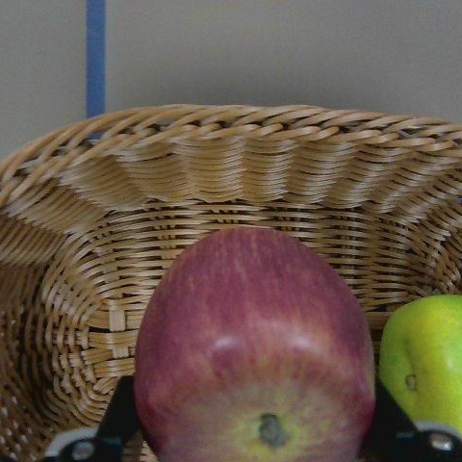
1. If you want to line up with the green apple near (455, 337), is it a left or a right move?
Right.
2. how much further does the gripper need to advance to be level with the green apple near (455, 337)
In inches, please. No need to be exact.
2 inches.
